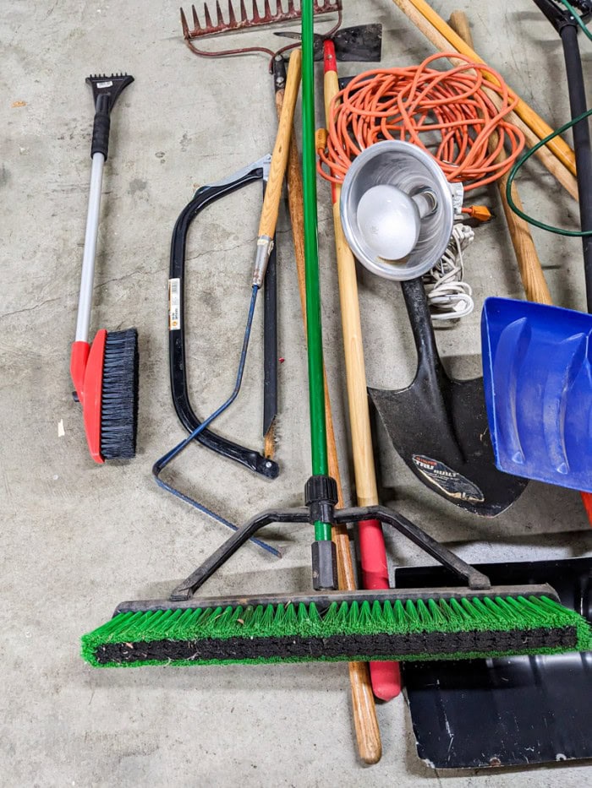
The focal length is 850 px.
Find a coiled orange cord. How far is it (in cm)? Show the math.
Location: (424, 120)
Edges: (331, 116), (521, 132)
Size in the image = sqrt((521 - 331)^2 + (132 - 116)^2) = 191 px
Real size: about 36.1 cm
Distance from the camera = focal length * real size / size in the image = 850 * 36.1 / 191 = 160.7 cm
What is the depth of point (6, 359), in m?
1.614
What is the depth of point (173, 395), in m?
1.537
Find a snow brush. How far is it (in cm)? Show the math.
Location: (111, 348)
Edges: (97, 78), (104, 459)
Size in the image = sqrt((104 - 97)^2 + (459 - 78)^2) = 381 px
Real size: about 68.2 cm
Distance from the camera = focal length * real size / size in the image = 850 * 68.2 / 381 = 152.2 cm
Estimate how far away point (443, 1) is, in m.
1.867
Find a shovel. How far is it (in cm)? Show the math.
Location: (444, 424)
Edges: (402, 282), (483, 515)
Size in the image = sqrt((483 - 402)^2 + (515 - 282)^2) = 247 px
Real size: about 41.2 cm
Distance from the camera = focal length * real size / size in the image = 850 * 41.2 / 247 = 141.8 cm
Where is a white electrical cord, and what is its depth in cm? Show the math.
Location: (451, 279)
Edges: (444, 320), (460, 222)
Size in the image = sqrt((460 - 444)^2 + (320 - 222)^2) = 99 px
Real size: about 17.9 cm
Distance from the camera = focal length * real size / size in the image = 850 * 17.9 / 99 = 153.7 cm
